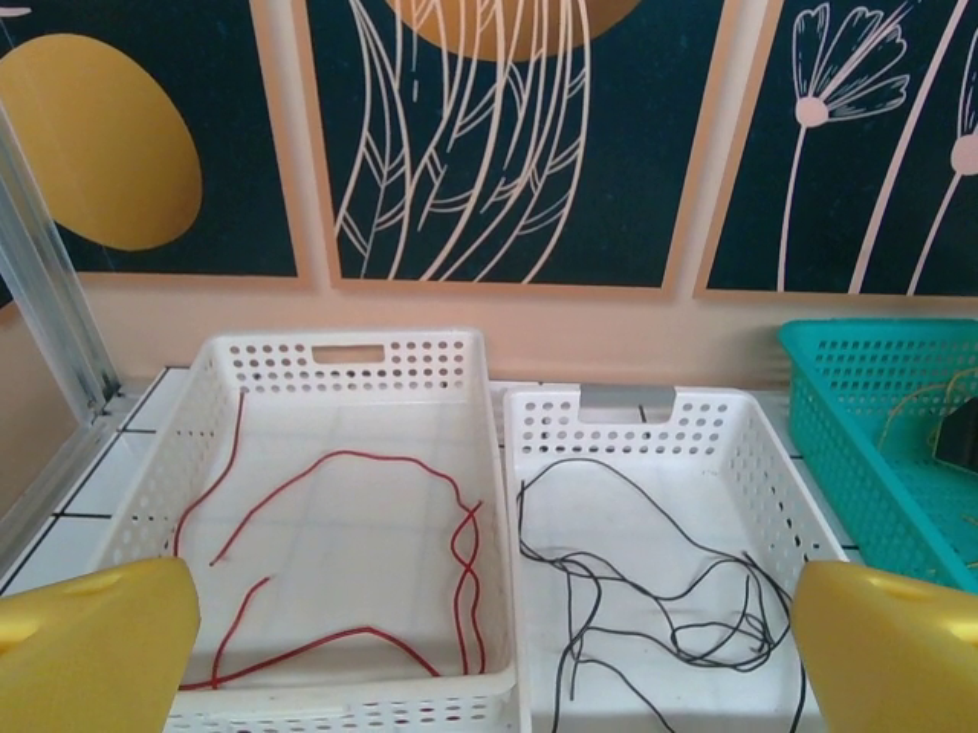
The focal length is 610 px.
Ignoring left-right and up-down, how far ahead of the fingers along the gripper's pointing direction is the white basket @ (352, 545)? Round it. 11 inches
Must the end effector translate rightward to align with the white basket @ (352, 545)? no
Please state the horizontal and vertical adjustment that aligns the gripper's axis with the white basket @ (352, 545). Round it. left 4 inches; down 10 inches
